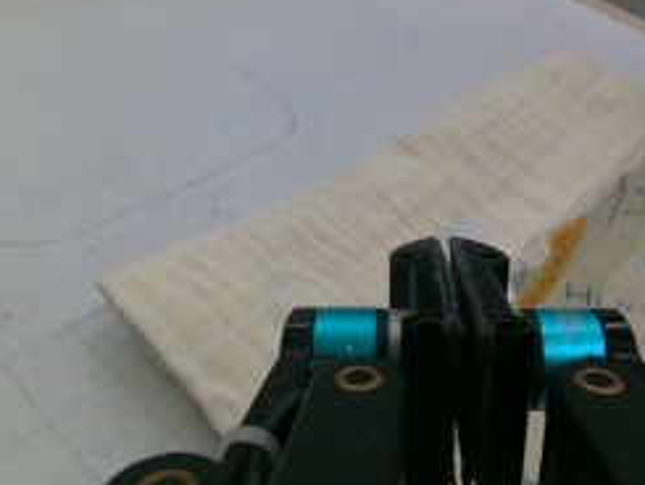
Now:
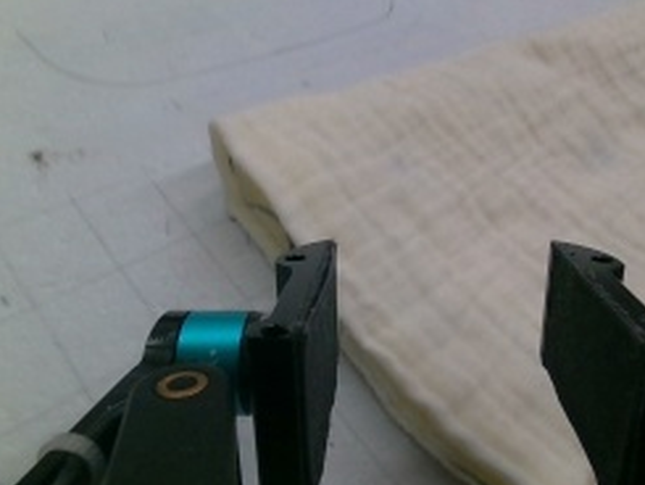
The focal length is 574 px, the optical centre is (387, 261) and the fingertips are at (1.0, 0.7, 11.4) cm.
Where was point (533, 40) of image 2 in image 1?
[398, 139]
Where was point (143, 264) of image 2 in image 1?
[72, 416]
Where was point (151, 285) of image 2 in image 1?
[80, 435]
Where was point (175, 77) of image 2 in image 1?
[92, 226]
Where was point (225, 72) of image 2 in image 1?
[139, 213]
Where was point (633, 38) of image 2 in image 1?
[490, 115]
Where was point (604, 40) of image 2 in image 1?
[463, 124]
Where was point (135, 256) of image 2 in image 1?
[64, 410]
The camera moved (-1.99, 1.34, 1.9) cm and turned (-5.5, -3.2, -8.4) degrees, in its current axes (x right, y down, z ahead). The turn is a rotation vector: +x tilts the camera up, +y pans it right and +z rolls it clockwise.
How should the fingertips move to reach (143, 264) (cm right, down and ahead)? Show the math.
In image 1: (72, 416)
Lens distortion: small
With the camera's turn undone = (72, 416) rotated by (5.5, 3.2, 8.4) degrees = (103, 312)
Shift in y = 312 - 264 = 48 px
Pixels from centre = 312 - 261 = 51 px
Depth = (focal length · move down - pixels from centre · move ahead) / shift = (574 · 1.34 - 51 · 1.9) / 48 = (769.16 - 96.9) / 48 = 672.26 / 48 = 14.0 cm
Right of the camera = (x - centre x) · depth / focal length = (143 - 387) · 14.0 / 574 = -6.0 cm
Down from the camera = (y - centre y) · depth / focal length = (264 - 261) · 14.0 / 574 = 0.1 cm
From the fingertips = (right, down, depth) - fingertips = (-6.0, 0.1, 14.0) - (1.0, 0.7, 11.4) = (-7.0, -0.6, 2.6) cm
Is that point where the fingertips would close? no
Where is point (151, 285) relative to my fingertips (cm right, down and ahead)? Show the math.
In image 1: (80, 435)
Lens distortion: small
With the camera's turn undone = (80, 435) rotated by (5.5, 3.2, 8.4) degrees = (109, 331)
Shift in y = 331 - 285 = 46 px
Pixels from centre = 331 - 261 = 70 px
Depth = (focal length · move down - pixels from centre · move ahead) / shift = (574 · 1.34 - 70 · 1.9) / 46 = (769.16 - 133) / 46 = 636.16 / 46 = 13.8 cm
Right of the camera = (x - centre x) · depth / focal length = (151 - 387) · 13.8 / 574 = -5.7 cm
Down from the camera = (y - centre y) · depth / focal length = (285 - 261) · 13.8 / 574 = 0.6 cm
From the fingertips = (right, down, depth) - fingertips = (-5.7, 0.6, 13.8) - (1.0, 0.7, 11.4) = (-6.7, -0.1, 2.4) cm
Is that point where the fingertips would close? no
